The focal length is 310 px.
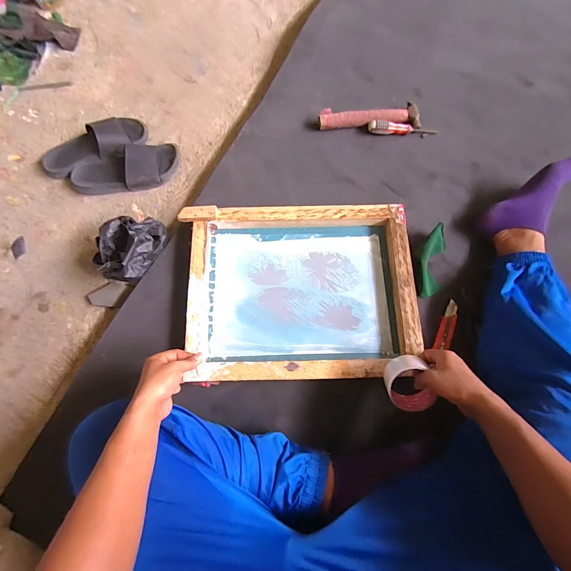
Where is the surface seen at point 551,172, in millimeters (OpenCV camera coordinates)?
(544, -231, 645)

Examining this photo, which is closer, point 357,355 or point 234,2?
point 357,355

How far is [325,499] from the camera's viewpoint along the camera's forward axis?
51.2 cm

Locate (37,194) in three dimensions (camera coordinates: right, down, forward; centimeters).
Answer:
(-64.2, -23.6, 80.0)

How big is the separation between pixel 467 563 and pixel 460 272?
493 mm

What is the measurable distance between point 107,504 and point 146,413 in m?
0.111

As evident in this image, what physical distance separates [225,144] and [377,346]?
2.170ft

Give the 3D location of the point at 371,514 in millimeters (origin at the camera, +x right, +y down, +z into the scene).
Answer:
(127, 340, 458)

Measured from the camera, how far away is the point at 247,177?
29.97 inches

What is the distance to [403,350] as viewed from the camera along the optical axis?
61.9 cm

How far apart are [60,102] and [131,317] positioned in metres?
0.698

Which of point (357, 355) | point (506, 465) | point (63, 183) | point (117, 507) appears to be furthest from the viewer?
point (63, 183)

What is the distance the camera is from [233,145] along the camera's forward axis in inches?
31.27

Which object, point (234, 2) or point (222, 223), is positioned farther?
point (234, 2)

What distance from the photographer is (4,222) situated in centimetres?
77.9

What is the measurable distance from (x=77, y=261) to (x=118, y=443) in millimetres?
528

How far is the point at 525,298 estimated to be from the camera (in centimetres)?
56.8

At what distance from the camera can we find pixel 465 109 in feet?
2.505

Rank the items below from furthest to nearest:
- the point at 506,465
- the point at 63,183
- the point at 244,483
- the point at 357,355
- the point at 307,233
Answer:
the point at 63,183
the point at 307,233
the point at 357,355
the point at 244,483
the point at 506,465

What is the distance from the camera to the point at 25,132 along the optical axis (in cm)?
87.0

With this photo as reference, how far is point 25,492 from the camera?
57.3 centimetres

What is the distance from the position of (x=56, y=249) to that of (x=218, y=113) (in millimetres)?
561

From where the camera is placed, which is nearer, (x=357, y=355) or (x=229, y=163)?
(x=357, y=355)
